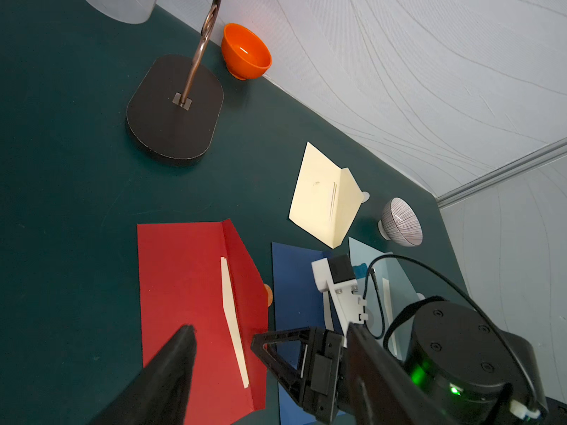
Input: In order to align with the red envelope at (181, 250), should the arm translate left or right? Tell me briefly.
Output: I'm going with left.
Input: How far ahead of the fingertips, along the gripper's axis, is the red envelope? Tell me briefly.
Output: 7.2 inches.
